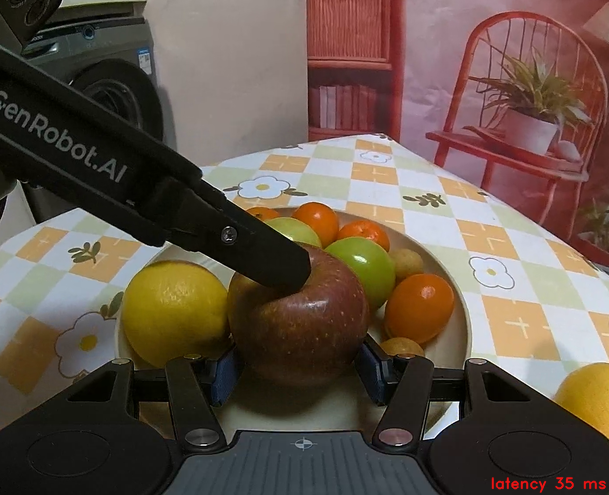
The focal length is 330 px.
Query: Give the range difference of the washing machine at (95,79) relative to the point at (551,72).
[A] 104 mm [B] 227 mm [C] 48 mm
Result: [B]
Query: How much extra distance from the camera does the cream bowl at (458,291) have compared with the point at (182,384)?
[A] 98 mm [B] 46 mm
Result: [A]
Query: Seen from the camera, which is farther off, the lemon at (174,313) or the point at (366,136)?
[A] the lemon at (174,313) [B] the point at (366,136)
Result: [B]
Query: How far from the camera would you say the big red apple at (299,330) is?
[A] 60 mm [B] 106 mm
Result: [B]
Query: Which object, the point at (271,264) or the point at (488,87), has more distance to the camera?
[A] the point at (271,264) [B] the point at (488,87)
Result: [B]
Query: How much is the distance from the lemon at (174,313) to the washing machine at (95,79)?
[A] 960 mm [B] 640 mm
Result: [A]
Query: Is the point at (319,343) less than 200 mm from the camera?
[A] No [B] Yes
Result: [B]
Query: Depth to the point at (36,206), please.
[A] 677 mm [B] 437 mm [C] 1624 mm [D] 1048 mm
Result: [A]
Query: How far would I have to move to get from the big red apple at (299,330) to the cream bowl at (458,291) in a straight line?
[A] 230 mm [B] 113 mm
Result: [B]
